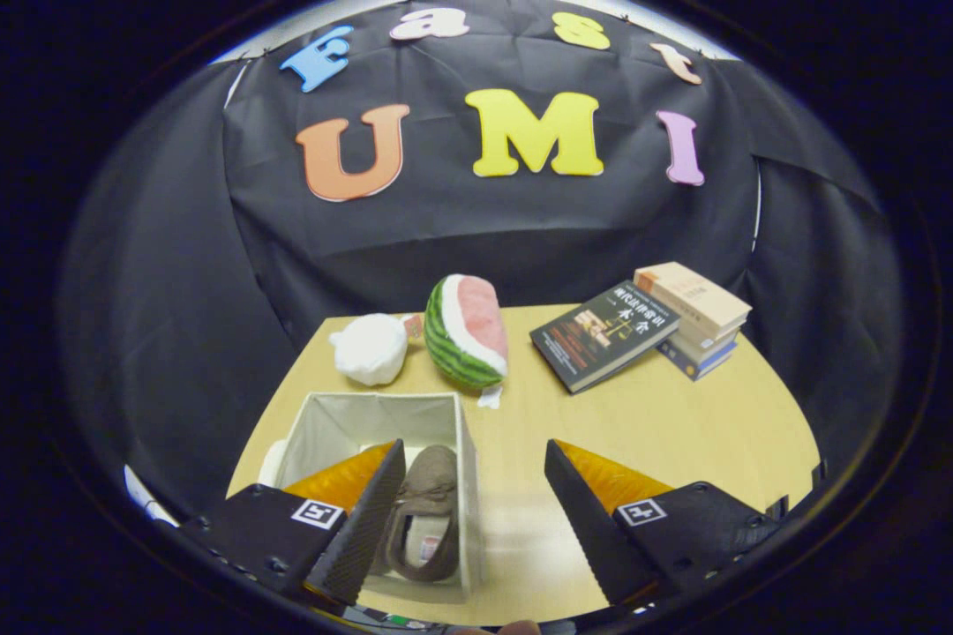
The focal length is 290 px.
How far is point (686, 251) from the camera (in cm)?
74.6
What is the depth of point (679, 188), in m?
0.624
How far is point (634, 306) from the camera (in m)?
0.518
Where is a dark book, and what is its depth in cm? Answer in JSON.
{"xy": [622, 323], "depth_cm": 50.1}
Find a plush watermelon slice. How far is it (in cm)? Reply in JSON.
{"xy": [465, 333], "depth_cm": 45.3}
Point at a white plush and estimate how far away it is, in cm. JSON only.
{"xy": [371, 342], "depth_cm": 47.0}
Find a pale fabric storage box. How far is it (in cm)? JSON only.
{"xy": [348, 422], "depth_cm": 33.2}
